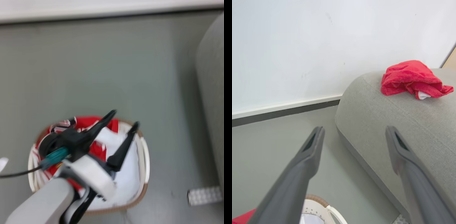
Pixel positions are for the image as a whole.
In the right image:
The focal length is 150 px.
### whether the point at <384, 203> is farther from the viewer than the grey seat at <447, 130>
Yes.

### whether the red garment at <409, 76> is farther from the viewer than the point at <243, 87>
No.

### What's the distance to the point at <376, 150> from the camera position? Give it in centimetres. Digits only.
46

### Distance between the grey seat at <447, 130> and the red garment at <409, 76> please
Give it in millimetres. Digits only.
168

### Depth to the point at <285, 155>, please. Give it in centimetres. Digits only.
57

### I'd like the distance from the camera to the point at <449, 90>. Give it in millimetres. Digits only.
419

